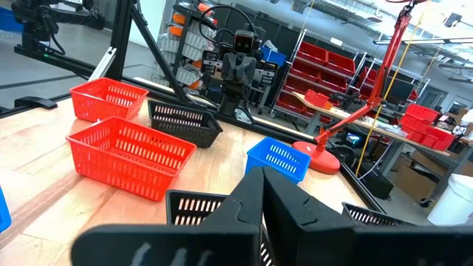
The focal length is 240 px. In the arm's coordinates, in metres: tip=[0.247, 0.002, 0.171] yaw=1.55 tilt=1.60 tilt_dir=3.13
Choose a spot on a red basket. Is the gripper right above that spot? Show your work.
Red basket: pixel (104, 102)
Going straight down, the gripper lands: below the picture
Offset right in the picture ≈ -0.237 m
Offset up in the picture ≈ 0.346 m
Picture right, in the arm's axes = (cos(yaw), sin(yaw)) = (cos(1.55), sin(1.55)) = (0.021, 1.000)
Picture up, in the arm's axes = (-sin(yaw), cos(yaw)) = (-1.000, 0.021)
Move = offset right × picture right + offset up × picture up = -0.237 × (0.021, 1.000) + 0.346 × (-1.000, 0.021) = (-0.351, -0.230) m
Target = tip + move = (0.247, 0.002) + (-0.351, -0.230) = (-0.104, -0.228) m
Length of the move = √((-0.351)² + (-0.230)²) = 0.420 m
Lined up (within 0.02 m)? 0.420 ≥ 0.02, so no
